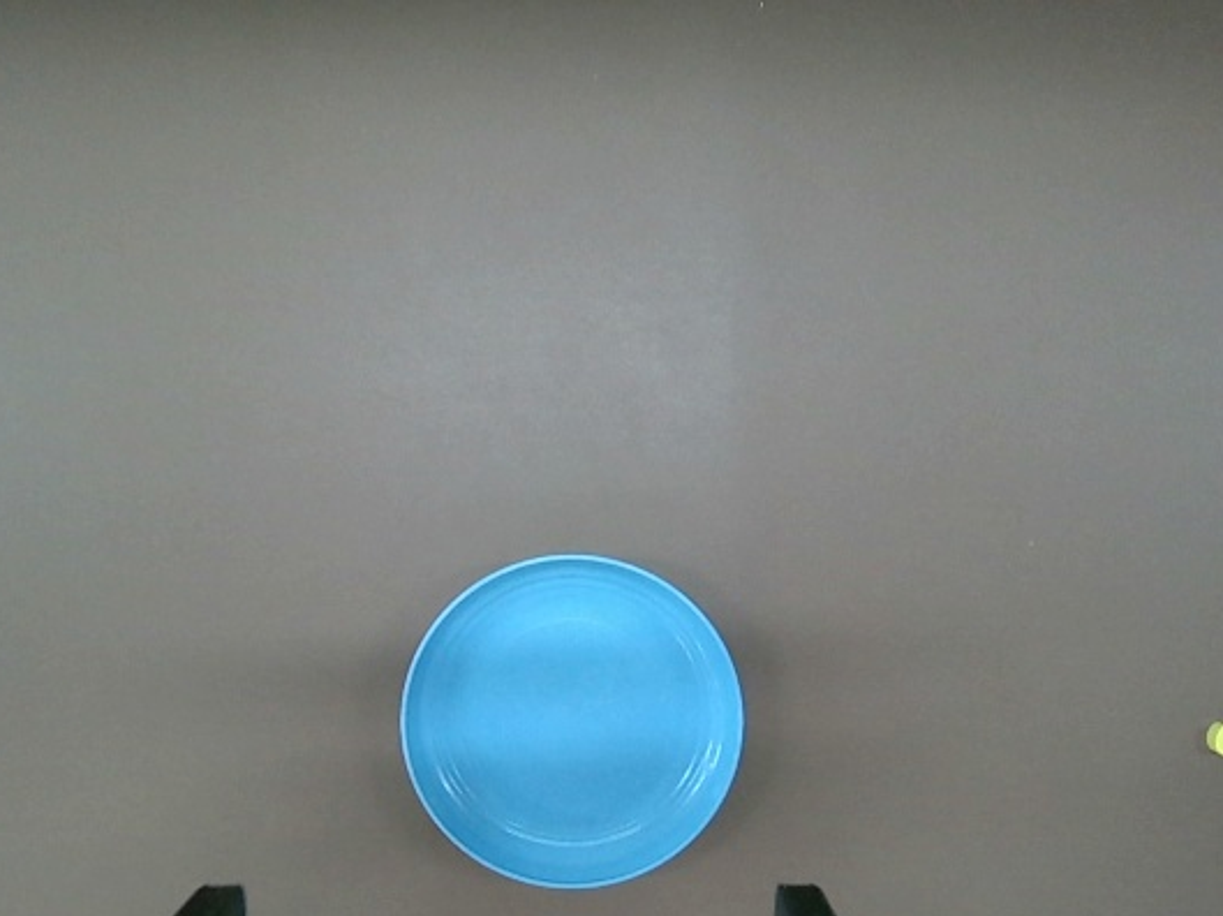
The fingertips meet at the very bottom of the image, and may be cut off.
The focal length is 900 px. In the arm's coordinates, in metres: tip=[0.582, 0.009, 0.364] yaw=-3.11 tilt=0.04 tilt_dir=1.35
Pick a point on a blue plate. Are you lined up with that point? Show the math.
Blue plate: pixel (572, 720)
Going straight down, the gripper lands at: (557, 594)
Gap right in the picture ≈ 0.007 m
Gap up in the picture ≈ -0.076 m
Picture right, in the arm's axes = (cos(yaw), sin(yaw)) = (cos(-3.11), sin(-3.11)) = (-1.000, -0.032)
Picture up, in the arm's axes = (-sin(yaw), cos(yaw)) = (0.032, -1.000)
Move = gap right × picture right + gap up × picture up = 0.007 × (-1.000, -0.032) + (-0.076) × (0.032, -1.000) = (-0.009, 0.076) m
Target = tip + move = (0.582, 0.009) + (-0.009, 0.076) = (0.573, 0.085) m
Distance to move = √((-0.009)² + 0.076²) = 0.077 m
Lined up (within 0.02 m)? 0.077 ≥ 0.02, so no
